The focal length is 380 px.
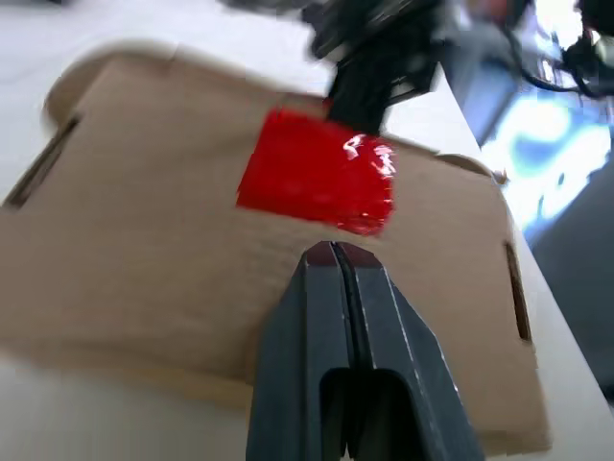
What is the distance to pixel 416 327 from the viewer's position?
0.211 feet

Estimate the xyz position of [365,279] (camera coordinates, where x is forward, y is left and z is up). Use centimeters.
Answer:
(7.1, -1.1, -0.9)

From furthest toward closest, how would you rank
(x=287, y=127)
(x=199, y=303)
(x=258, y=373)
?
1. (x=287, y=127)
2. (x=199, y=303)
3. (x=258, y=373)

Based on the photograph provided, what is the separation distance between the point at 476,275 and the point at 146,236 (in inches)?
3.80

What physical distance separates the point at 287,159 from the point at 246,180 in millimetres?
15

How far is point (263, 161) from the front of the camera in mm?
117

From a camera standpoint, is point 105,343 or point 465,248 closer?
point 105,343

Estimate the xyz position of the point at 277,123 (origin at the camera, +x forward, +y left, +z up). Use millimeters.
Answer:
(126, 9, 36)

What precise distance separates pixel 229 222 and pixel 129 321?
0.117ft

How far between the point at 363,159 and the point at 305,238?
0.037 meters

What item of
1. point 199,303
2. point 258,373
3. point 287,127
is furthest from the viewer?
point 287,127

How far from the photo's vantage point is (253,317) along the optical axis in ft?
0.295

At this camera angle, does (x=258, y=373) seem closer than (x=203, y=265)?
Yes

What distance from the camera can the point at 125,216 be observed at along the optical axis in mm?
103

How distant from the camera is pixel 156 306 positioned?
89mm

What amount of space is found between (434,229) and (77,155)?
0.114 m

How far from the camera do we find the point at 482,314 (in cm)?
11.0

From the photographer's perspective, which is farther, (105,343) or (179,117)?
(179,117)

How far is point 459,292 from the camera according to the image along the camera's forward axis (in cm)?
11.2

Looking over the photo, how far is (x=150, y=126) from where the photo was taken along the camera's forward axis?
0.125 metres

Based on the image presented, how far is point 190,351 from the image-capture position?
0.085m

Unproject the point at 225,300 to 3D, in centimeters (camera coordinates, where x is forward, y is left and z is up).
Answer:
(9.2, 1.9, -1.6)

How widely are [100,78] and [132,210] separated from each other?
0.224 feet
